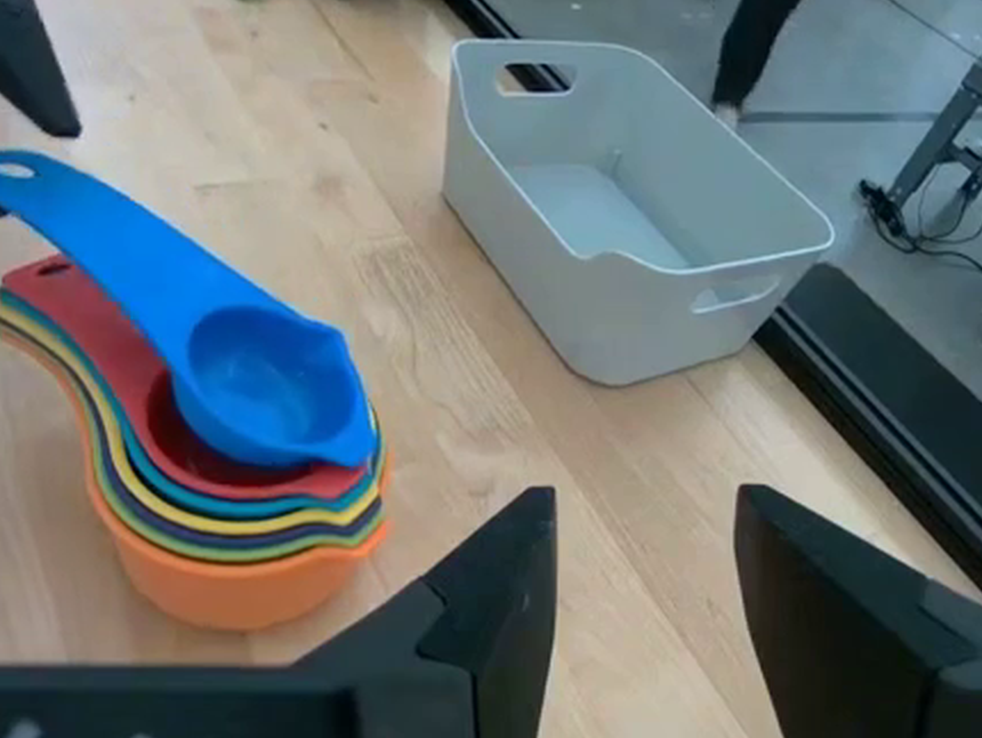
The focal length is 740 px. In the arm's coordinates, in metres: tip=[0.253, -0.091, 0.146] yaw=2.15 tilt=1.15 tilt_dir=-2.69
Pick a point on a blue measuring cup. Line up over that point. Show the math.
Blue measuring cup: at (266, 380)
Spot straight below the gripper: below the picture
Error right in the picture ≈ -0.079 m
Error up in the picture ≈ 0.088 m
Picture right, in the arm's axes = (cos(yaw), sin(yaw)) = (cos(2.15), sin(2.15)) = (-0.547, 0.837)
Picture up, in the arm's axes = (-sin(yaw), cos(yaw)) = (-0.837, -0.547)
Move = error right × picture right + error up × picture up = -0.079 × (-0.547, 0.837) + 0.088 × (-0.837, -0.547) = (-0.030, -0.114) m
Goal = tip + move = (0.253, -0.091) + (-0.030, -0.114) = (0.223, -0.205) m
Length of the move = √((-0.030)² + (-0.114)²) = 0.118 m
Lined up before moving (within 0.02 m)? 0.118 ≥ 0.02, so no
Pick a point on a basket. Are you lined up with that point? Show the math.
Basket: at (652, 238)
Spot straight below the gripper: below the picture
Error right in the picture ≈ 0.083 m
Error up in the picture ≈ 0.322 m
Picture right, in the arm's axes = (cos(yaw), sin(yaw)) = (cos(2.15), sin(2.15)) = (-0.547, 0.837)
Picture up, in the arm's axes = (-sin(yaw), cos(yaw)) = (-0.837, -0.547)
Move = error right × picture right + error up × picture up = 0.083 × (-0.547, 0.837) + 0.322 × (-0.837, -0.547) = (-0.315, -0.107) m
Goal = tip + move = (0.253, -0.091) + (-0.315, -0.107) = (-0.062, -0.198) m
Length of the move = √((-0.315)² + (-0.107)²) = 0.333 m
Lined up (within 0.02 m)? 0.333 ≥ 0.02, so no
